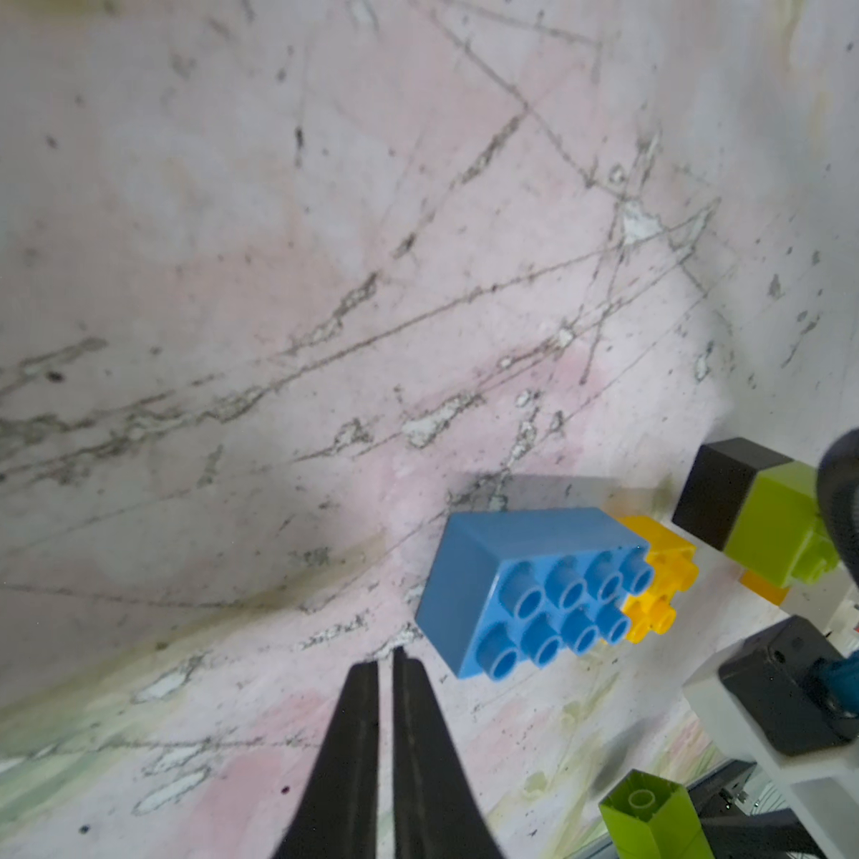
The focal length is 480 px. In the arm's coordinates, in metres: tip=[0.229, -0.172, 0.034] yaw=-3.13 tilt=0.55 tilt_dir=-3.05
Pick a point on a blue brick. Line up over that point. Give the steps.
Blue brick: pixel (532, 583)
Going straight down, the gripper lands at: (338, 615)
Gap right in the picture: about 0.037 m
Gap up in the picture: about 0.010 m
Picture right, in the arm's axes = (cos(yaw), sin(yaw)) = (cos(-3.13), sin(-3.13)) = (-1.000, -0.012)
Picture up, in the arm's axes = (-sin(yaw), cos(yaw)) = (0.012, -1.000)
Move = gap right * picture right + gap up * picture up = 0.037 * (-1.000, -0.012) + 0.010 * (0.012, -1.000) = (-0.037, -0.010) m
Target = tip + move = (0.229, -0.172) + (-0.037, -0.010) = (0.192, -0.182) m
Length of the move = sqrt((-0.037)^2 + (-0.010)^2) = 0.038 m
Already lined up (within 0.02 m)? 0.038 >= 0.02, so no
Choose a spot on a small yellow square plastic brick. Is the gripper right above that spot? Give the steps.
Small yellow square plastic brick: pixel (651, 613)
Going straight down, the gripper lands at: (338, 615)
Gap right in the picture: about 0.097 m
Gap up in the picture: about -0.030 m
Picture right, in the arm's axes = (cos(yaw), sin(yaw)) = (cos(-3.13), sin(-3.13)) = (-1.000, -0.012)
Picture up, in the arm's axes = (-sin(yaw), cos(yaw)) = (0.012, -1.000)
Move = gap right * picture right + gap up * picture up = 0.097 * (-1.000, -0.012) + (-0.030) * (0.012, -1.000) = (-0.097, 0.029) m
Target = tip + move = (0.229, -0.172) + (-0.097, 0.029) = (0.132, -0.143) m
Length of the move = sqrt((-0.097)^2 + 0.029^2) = 0.101 m
Lined up (within 0.02 m)? 0.101 >= 0.02, so no
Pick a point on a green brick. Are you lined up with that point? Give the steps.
Green brick: pixel (780, 541)
Going straight down, the gripper lands at: (338, 615)
Gap right in the picture: about 0.142 m
Gap up in the picture: about -0.015 m (measured parallel to the ground, though from here the point appears above the landing spot)
Picture right, in the arm's axes = (cos(yaw), sin(yaw)) = (cos(-3.13), sin(-3.13)) = (-1.000, -0.012)
Picture up, in the arm's axes = (-sin(yaw), cos(yaw)) = (0.012, -1.000)
Move = gap right * picture right + gap up * picture up = 0.142 * (-1.000, -0.012) + (-0.015) * (0.012, -1.000) = (-0.142, 0.013) m
Target = tip + move = (0.229, -0.172) + (-0.142, 0.013) = (0.087, -0.159) m
Length of the move = sqrt((-0.142)^2 + 0.013^2) = 0.143 m
Lined up (within 0.02 m)? 0.143 >= 0.02, so no
